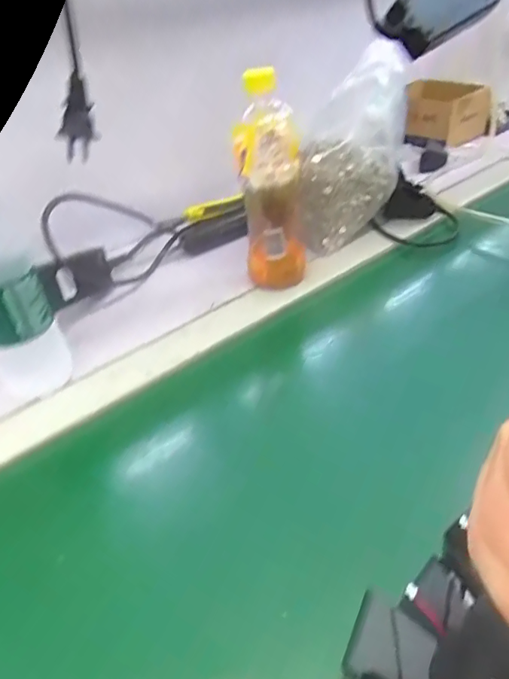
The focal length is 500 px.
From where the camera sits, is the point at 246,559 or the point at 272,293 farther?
the point at 246,559

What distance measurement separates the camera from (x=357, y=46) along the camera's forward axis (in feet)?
1.899

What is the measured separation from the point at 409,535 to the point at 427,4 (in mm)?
823

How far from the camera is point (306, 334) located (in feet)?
2.533

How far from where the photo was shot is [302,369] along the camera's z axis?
32.54 inches

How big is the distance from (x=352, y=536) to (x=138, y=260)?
62.7cm

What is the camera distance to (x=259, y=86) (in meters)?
0.460

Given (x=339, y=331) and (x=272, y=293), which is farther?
(x=339, y=331)

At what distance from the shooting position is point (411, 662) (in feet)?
0.806

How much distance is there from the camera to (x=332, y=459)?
904 mm

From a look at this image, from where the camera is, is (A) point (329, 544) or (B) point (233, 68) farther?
(A) point (329, 544)

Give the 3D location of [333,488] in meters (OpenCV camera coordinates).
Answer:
(0.143, 0.272, 0.914)

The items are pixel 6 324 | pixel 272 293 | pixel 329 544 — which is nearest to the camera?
pixel 6 324

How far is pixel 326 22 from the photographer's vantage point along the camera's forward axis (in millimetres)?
594

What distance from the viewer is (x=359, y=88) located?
0.561m

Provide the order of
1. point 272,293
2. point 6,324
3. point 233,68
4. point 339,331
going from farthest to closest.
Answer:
point 233,68 > point 339,331 > point 272,293 > point 6,324

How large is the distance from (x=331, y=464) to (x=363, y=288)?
366mm

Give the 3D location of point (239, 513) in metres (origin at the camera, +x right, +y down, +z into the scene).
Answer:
(-0.029, 0.329, 0.949)

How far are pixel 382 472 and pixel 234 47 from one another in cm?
75.0

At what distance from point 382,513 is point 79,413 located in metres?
0.634

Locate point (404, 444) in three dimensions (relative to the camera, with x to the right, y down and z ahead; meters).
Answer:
(0.256, 0.179, 0.857)

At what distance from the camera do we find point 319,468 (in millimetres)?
918

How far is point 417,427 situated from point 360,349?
176mm
